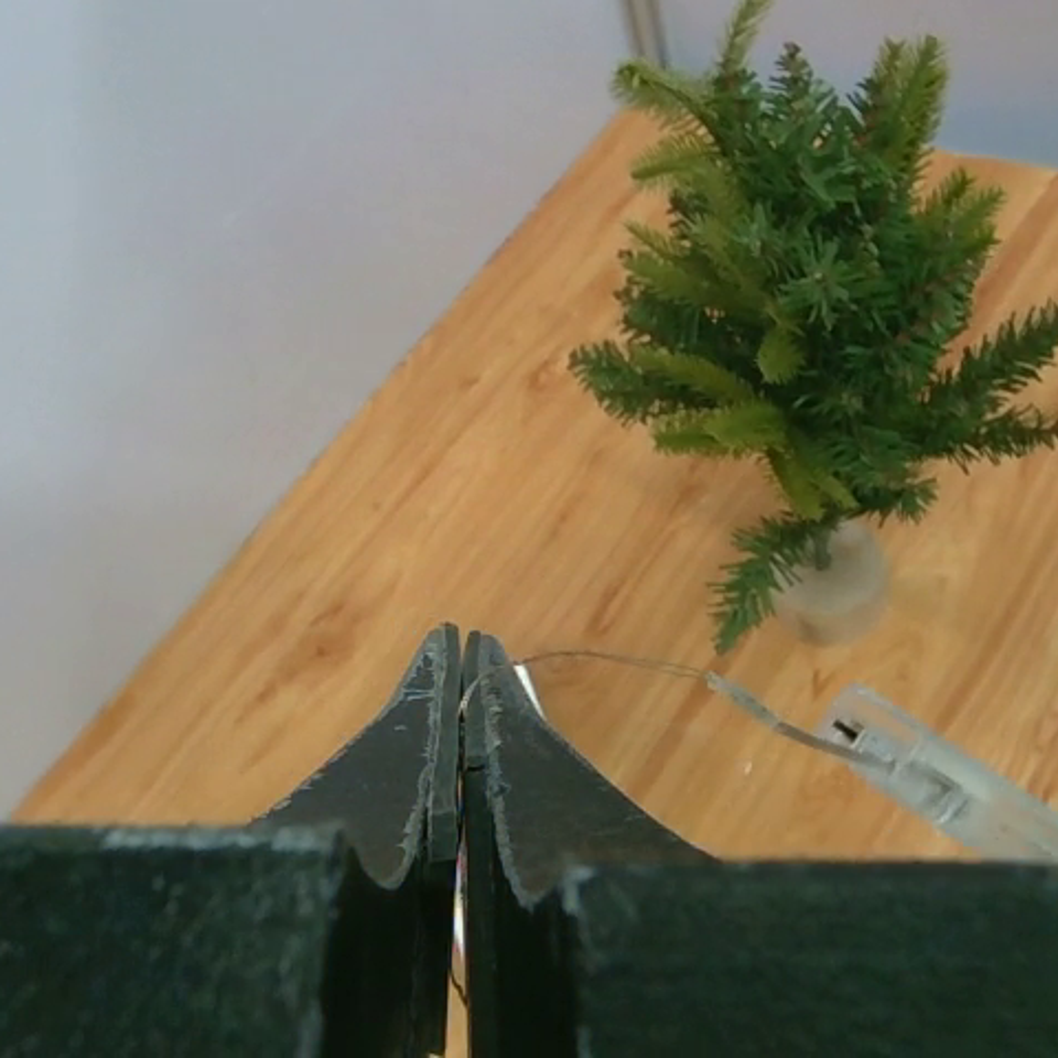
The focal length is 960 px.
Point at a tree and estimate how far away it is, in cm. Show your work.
Location: (785, 362)
Edge pixels: (597, 398), (994, 188)
Size in pixels = sqrt((994 - 597)**2 + (398 - 188)**2) = 449 px
True size ~ 18.3 cm
Depth = focal length * true size / size in pixels = 960 * 18.3 / 449 = 39.1 cm
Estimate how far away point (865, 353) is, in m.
0.386
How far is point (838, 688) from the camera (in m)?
0.629
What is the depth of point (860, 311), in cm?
37.6
